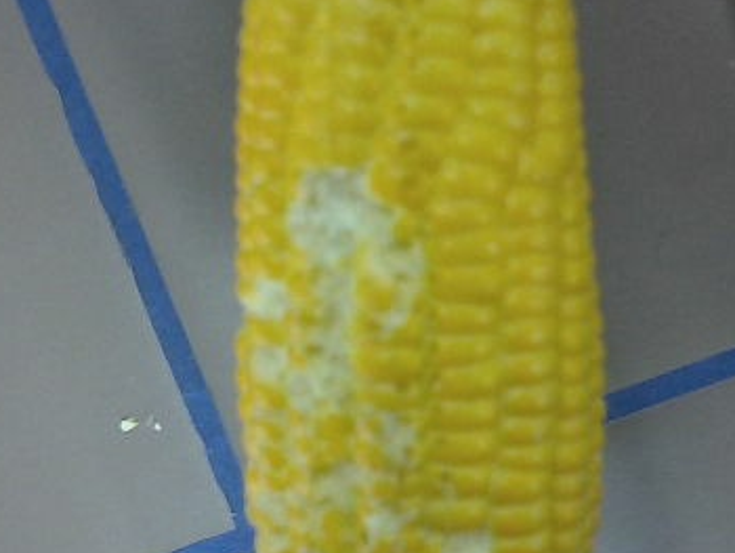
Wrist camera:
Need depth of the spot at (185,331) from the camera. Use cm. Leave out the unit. 34.3
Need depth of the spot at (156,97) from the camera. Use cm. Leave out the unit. 33.0
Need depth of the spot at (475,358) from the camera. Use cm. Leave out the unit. 11.8
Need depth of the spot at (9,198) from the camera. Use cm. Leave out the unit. 33.4
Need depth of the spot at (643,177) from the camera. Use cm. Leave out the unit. 33.9
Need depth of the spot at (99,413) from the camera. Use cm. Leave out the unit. 34.7
